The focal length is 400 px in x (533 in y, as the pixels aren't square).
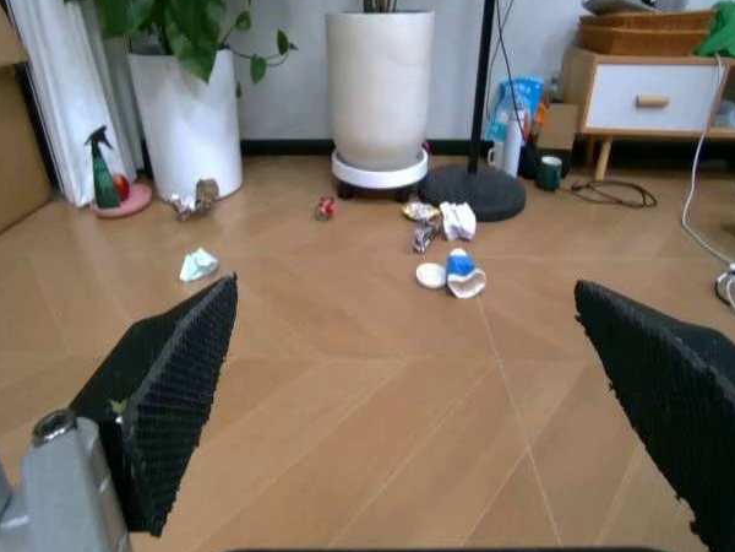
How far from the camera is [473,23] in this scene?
5.942 feet

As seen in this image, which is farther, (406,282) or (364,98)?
(364,98)

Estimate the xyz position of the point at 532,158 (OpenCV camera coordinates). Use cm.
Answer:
(71.4, -38.0, 171.5)

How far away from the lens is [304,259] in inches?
49.38

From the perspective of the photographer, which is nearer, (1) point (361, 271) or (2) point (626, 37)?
(1) point (361, 271)

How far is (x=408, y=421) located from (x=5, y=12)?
1.731 meters

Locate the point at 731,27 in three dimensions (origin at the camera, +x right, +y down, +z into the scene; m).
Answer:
(1.449, -0.739, 1.576)

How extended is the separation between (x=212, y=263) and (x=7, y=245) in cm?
75.6

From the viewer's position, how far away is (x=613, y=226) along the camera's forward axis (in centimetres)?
143.2

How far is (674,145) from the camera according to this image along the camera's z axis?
198.2 centimetres

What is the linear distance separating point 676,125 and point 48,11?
93.72 inches

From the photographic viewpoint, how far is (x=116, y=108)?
160.8cm

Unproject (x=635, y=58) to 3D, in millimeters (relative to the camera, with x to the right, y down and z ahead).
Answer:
(1051, -639, 1548)

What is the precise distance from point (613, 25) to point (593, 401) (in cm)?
129.5

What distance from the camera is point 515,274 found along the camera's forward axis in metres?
1.192

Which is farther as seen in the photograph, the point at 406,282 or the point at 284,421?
the point at 406,282

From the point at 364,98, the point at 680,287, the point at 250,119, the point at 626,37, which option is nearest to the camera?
the point at 680,287

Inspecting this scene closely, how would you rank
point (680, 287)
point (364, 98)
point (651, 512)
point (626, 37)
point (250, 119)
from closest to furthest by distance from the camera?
point (651, 512)
point (680, 287)
point (364, 98)
point (626, 37)
point (250, 119)

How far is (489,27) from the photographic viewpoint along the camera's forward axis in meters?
1.407

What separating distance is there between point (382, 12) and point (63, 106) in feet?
3.909

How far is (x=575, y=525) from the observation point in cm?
64.3

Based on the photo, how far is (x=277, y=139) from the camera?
79.21 inches

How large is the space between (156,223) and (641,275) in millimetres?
1629
